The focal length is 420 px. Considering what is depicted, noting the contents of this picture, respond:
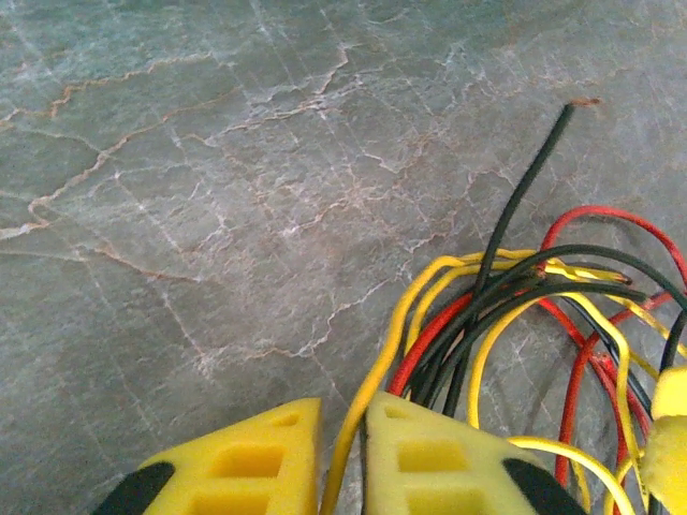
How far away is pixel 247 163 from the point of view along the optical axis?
0.366 feet

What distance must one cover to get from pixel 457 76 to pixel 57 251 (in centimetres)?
13.5

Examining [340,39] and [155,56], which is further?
[340,39]

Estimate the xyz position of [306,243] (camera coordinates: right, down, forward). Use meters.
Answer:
(-0.009, -0.004, 0.116)

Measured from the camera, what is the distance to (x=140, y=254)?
0.098 meters

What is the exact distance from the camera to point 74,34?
98 millimetres

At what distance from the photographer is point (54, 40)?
0.314 ft

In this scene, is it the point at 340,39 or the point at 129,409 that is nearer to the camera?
the point at 129,409

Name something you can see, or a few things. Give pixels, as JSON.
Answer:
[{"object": "cables", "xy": [515, 311]}]

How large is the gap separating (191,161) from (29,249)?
1.58 inches

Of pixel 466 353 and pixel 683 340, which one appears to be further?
pixel 683 340

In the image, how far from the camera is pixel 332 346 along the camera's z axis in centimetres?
11.5

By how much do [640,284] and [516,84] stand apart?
10.1 centimetres

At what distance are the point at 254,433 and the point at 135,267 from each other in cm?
4.9

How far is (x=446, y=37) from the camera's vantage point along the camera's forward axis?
0.150 metres

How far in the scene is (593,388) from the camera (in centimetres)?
15.9

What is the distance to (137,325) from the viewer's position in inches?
3.75

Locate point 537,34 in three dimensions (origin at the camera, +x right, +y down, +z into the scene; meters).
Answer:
(0.082, -0.092, 0.172)
